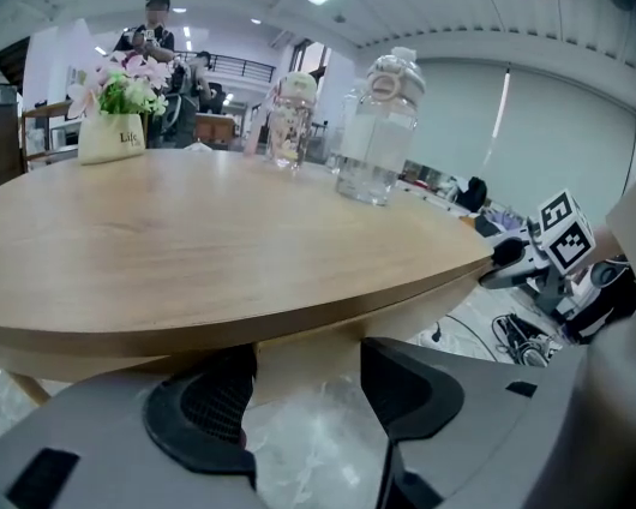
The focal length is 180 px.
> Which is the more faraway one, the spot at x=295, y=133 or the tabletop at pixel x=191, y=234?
the spot at x=295, y=133
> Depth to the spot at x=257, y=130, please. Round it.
38cm
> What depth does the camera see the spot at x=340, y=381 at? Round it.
44cm
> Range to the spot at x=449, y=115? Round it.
190cm
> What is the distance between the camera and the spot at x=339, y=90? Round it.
315cm
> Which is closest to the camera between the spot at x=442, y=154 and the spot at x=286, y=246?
the spot at x=286, y=246
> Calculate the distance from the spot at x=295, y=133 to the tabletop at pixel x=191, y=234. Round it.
31cm
